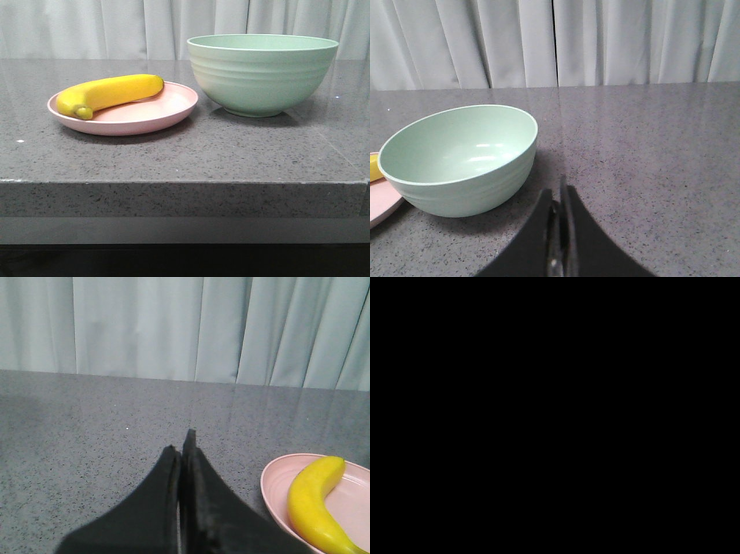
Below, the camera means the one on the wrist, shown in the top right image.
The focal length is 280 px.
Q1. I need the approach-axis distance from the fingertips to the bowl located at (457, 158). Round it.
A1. 31 cm.

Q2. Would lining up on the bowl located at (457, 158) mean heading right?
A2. No.

